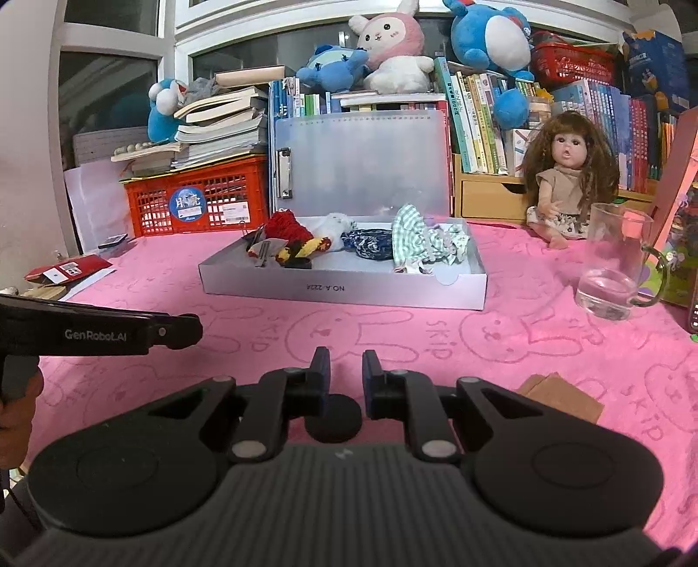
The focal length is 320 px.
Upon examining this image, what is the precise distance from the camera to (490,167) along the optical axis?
1.967ft

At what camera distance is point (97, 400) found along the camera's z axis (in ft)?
0.600

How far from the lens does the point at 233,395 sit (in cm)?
8.2

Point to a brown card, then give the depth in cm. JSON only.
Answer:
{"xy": [563, 395], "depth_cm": 16.8}

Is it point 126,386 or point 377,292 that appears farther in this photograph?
point 377,292

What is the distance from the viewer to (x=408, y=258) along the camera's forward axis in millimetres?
357

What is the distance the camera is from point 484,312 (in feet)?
0.899

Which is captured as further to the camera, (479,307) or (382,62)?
(382,62)

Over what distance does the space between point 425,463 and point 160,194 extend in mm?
779

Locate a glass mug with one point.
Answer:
(614, 262)

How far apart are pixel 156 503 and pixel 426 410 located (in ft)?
0.200

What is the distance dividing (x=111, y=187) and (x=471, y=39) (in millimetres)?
863

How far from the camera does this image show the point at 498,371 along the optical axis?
201mm

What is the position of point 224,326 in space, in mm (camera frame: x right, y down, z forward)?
(-111, 45, 283)

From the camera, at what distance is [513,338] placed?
23.4cm

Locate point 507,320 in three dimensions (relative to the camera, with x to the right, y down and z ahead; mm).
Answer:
(142, 38, 258)

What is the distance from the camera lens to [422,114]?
20.88 inches

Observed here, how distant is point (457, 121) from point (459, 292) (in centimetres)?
45.3

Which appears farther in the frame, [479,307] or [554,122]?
[554,122]
